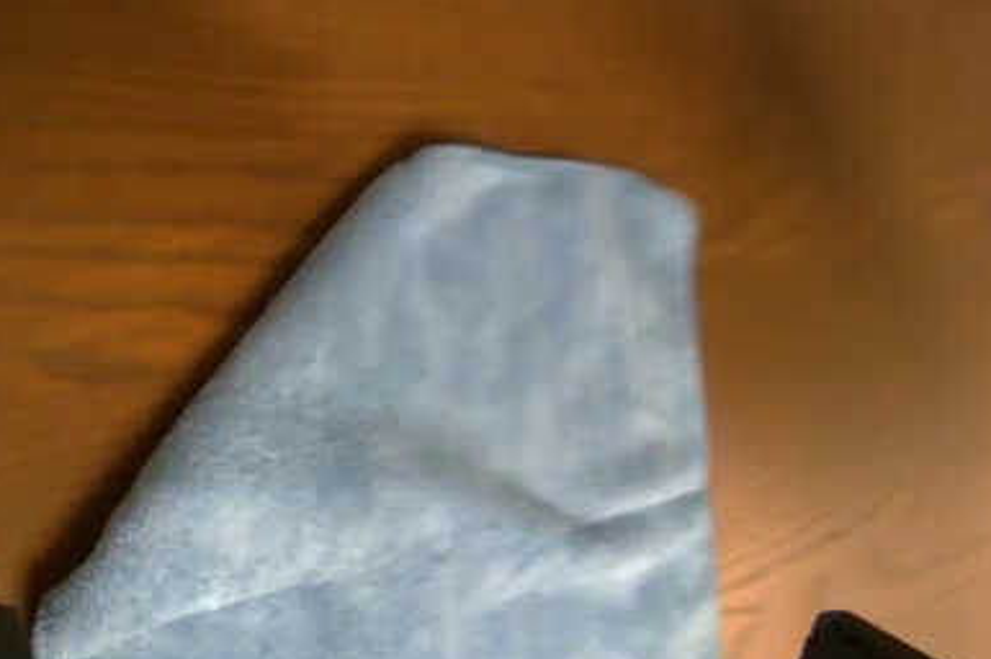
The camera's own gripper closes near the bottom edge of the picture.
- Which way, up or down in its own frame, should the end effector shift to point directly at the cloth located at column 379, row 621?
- down
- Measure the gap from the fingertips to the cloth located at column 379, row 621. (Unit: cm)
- 20.3 centimetres
